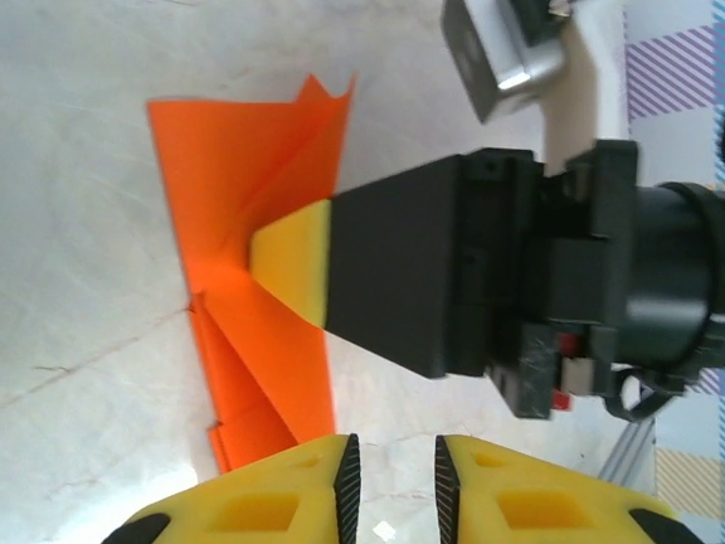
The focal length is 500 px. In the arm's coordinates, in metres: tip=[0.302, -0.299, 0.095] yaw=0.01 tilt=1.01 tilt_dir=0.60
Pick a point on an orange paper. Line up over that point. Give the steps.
Orange paper: at (242, 164)
Where the gripper would land: (174, 402)
Error right in the picture ~ 0.021 m
Error up in the picture ~ 0.072 m
Picture right, in the arm's axes = (cos(yaw), sin(yaw)) = (cos(0.01), sin(0.01)) = (1.000, 0.010)
Picture up, in the arm's axes = (-sin(yaw), cos(yaw)) = (-0.010, 1.000)
Move = error right * picture right + error up * picture up = 0.021 * (1.000, 0.010) + 0.072 * (-0.010, 1.000) = (0.020, 0.072) m
New position = tip + move = (0.302, -0.299) + (0.020, 0.072) = (0.322, -0.227) m
Length of the move = sqrt(0.020**2 + 0.072**2) = 0.075 m
Lined up before the move (within 0.02 m)? 0.075 >= 0.02, so no
